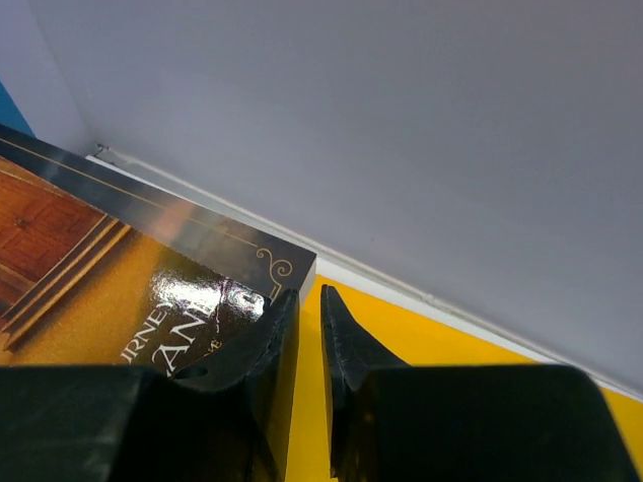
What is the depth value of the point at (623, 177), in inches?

12.2 in

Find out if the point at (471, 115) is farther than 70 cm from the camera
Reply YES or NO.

NO

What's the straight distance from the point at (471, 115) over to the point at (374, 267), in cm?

27.8 cm

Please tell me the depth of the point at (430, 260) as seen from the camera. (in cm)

49.5 cm

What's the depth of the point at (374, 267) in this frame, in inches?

22.2 in

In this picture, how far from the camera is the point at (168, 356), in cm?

13.5 cm

